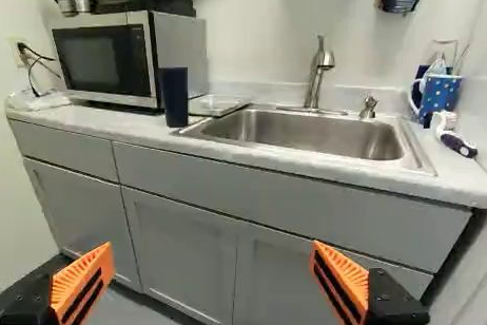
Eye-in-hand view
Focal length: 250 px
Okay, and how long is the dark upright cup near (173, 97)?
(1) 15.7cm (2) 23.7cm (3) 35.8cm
1
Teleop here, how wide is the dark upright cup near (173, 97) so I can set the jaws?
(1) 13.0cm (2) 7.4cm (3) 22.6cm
2
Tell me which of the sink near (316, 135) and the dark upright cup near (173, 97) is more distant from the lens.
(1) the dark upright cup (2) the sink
2
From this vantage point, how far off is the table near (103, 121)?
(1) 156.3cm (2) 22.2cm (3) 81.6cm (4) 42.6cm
3
